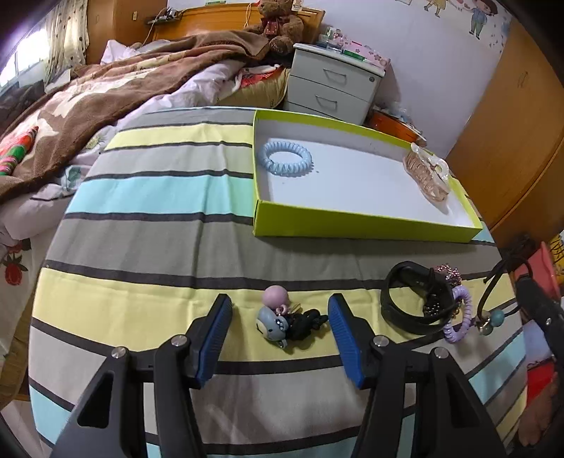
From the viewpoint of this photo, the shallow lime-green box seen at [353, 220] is 146 mm away.
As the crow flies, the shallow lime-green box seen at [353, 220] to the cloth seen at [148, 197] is 163 mm.
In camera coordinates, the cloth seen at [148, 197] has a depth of 156 mm.
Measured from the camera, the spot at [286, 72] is 773 mm away.
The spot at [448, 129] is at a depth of 911 mm.
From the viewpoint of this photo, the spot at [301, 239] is 161 mm away.
